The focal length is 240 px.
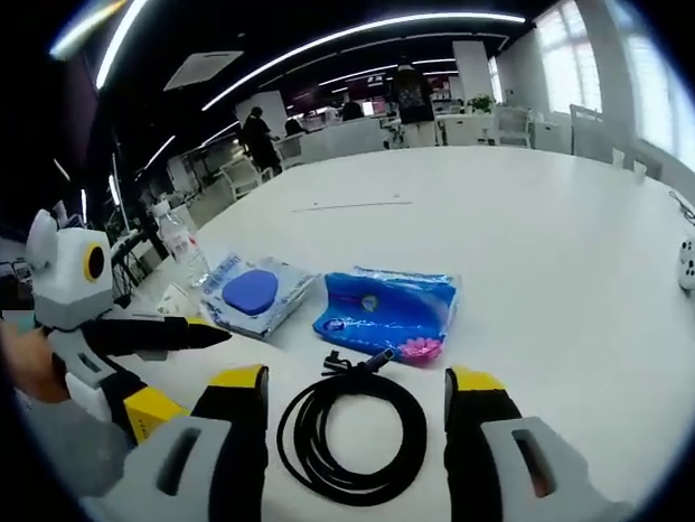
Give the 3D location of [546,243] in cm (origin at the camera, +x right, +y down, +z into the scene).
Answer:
(28.1, -2.7, 24.5)

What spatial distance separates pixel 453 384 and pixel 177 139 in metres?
6.061

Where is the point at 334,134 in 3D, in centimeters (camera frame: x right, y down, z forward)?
(-7.4, -65.5, 110.0)

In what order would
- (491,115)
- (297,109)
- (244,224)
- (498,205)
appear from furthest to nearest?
(297,109) → (491,115) → (244,224) → (498,205)

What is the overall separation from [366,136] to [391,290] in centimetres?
106.4

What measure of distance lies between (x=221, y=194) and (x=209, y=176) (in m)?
0.812

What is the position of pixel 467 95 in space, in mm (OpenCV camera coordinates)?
(2480, -3526, 3587)

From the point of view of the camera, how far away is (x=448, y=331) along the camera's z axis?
198 millimetres

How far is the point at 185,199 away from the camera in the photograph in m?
4.346

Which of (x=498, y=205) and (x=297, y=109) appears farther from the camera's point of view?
(x=297, y=109)

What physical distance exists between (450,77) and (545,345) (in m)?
5.622

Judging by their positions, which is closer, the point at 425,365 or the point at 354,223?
the point at 425,365

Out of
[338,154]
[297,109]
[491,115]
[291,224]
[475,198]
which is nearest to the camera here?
[475,198]

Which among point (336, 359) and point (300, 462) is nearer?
point (300, 462)

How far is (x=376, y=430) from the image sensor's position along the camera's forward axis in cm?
14.2

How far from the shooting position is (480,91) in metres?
3.387

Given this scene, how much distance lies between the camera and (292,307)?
26.3 centimetres

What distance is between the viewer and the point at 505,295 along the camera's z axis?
0.207 m

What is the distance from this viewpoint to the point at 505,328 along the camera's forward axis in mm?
177

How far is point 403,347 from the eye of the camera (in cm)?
18.6

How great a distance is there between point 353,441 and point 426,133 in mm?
2909

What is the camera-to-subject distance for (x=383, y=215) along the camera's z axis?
1.389 feet

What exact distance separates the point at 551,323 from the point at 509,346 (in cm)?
5.8
